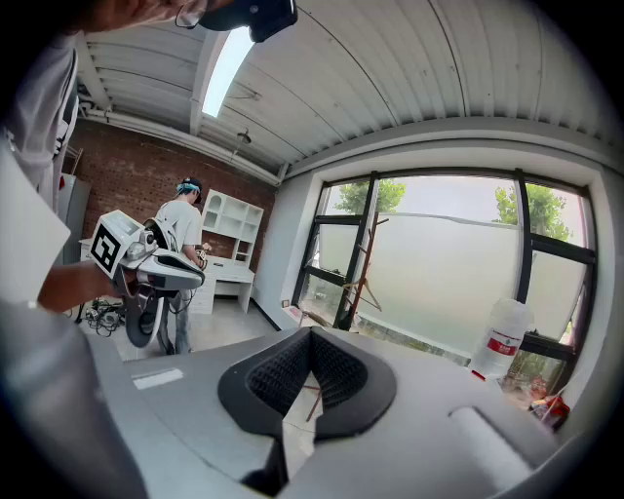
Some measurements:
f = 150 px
In the comparison between the spot at pixel (179, 285) and the stand at pixel (363, 277), the closer to the camera is the spot at pixel (179, 285).
The spot at pixel (357, 168) sits 180 cm from the camera.
The spot at pixel (439, 283) is at a depth of 114 cm.
From the viewpoint of this photo, the spot at pixel (392, 134) is 122 cm away.
The spot at pixel (238, 232) has a depth from the camera of 248 cm.
Relative to the camera, the spot at pixel (200, 307) sits at a depth of 187 cm.
